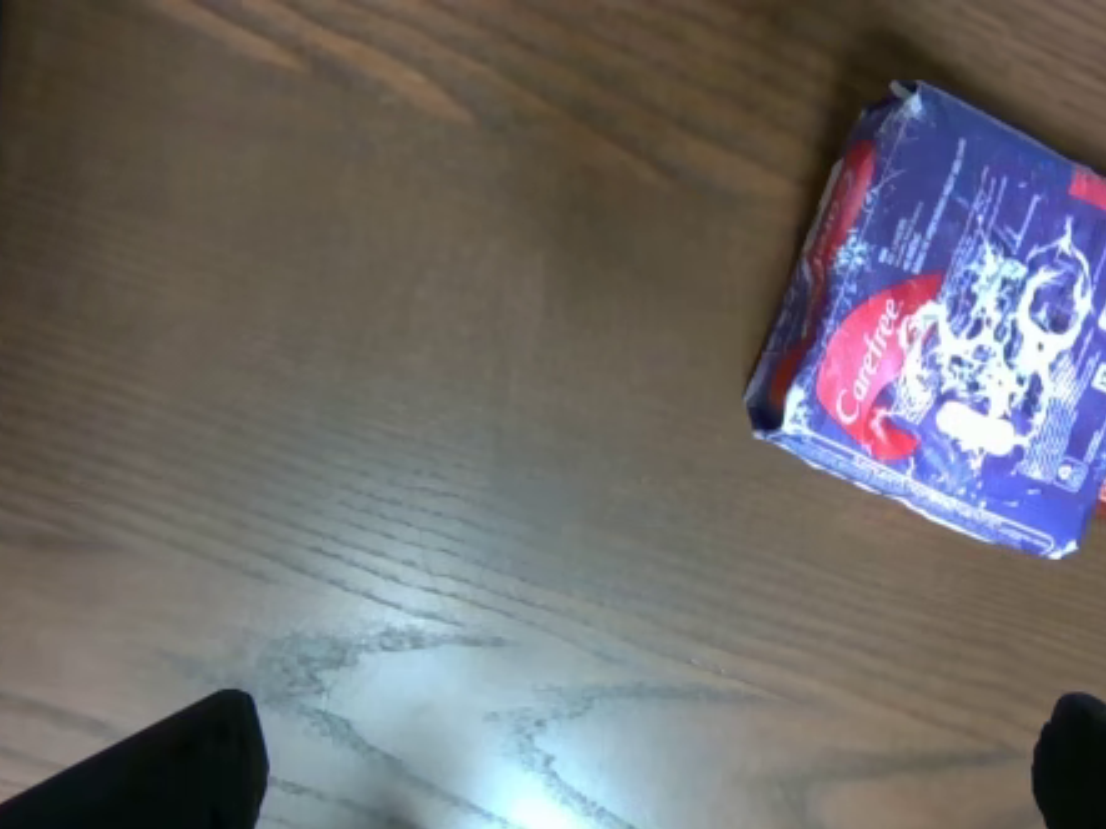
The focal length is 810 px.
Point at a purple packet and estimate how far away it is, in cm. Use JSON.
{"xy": [954, 360], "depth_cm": 25.7}
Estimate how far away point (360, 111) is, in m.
0.28
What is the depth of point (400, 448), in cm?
30.0
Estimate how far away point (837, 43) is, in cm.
30.2
